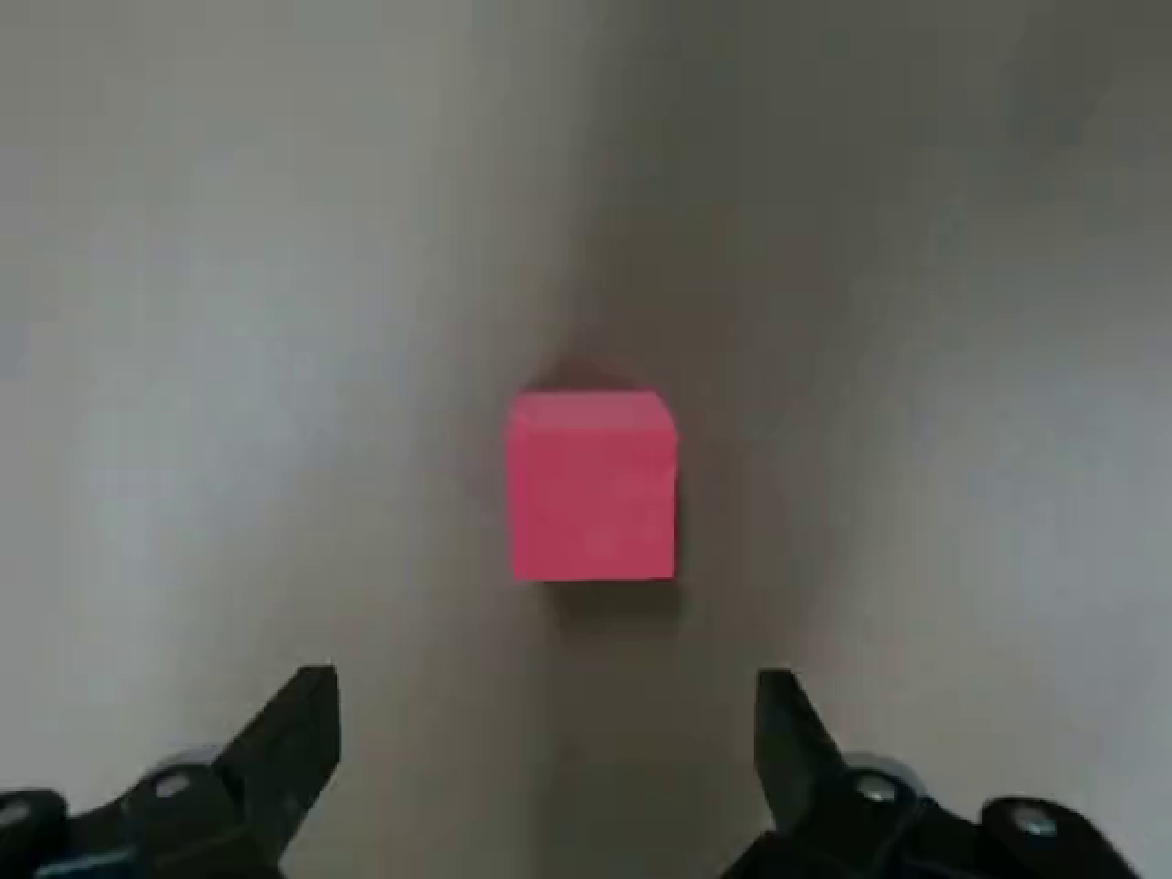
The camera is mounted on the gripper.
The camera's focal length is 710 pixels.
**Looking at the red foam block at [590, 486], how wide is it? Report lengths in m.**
approximately 0.061 m

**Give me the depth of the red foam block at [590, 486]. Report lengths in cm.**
approximately 25.2 cm

